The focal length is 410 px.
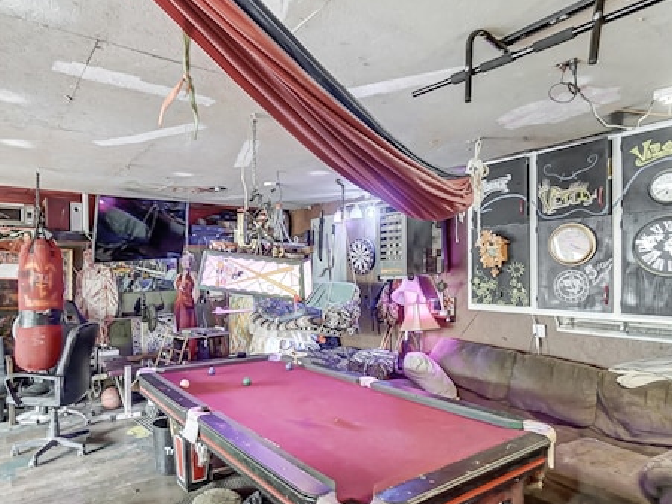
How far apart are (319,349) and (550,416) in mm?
2606

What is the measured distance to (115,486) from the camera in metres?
2.92

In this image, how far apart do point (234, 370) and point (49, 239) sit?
1830 millimetres

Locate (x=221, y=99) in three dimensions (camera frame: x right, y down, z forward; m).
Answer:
(-0.67, -0.88, 2.36)

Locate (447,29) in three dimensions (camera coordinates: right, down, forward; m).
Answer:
(0.43, -0.89, 1.78)

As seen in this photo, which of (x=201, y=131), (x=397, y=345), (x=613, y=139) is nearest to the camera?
(x=201, y=131)

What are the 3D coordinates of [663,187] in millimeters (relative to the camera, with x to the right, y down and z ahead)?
(2270, -440, 3230)

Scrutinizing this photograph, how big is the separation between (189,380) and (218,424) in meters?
1.11

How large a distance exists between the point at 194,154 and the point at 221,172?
69cm

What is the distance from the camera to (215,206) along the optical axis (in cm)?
648

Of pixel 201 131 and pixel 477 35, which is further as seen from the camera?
pixel 201 131

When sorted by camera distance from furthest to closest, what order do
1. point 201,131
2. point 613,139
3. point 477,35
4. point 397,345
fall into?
point 397,345 > point 613,139 > point 201,131 > point 477,35

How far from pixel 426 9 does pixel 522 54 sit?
1.70 feet

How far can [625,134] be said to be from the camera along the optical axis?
3394 mm

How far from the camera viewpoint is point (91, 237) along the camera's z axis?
5167 mm

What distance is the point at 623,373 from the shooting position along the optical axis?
3373 millimetres

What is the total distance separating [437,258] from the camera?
15.5ft

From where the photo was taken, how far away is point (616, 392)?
328 cm

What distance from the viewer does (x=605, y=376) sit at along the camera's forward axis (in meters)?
3.42

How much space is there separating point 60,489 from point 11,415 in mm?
1725

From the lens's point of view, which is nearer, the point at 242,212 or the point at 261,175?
the point at 242,212

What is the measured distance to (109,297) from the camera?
541 cm

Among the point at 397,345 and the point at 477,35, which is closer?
the point at 477,35
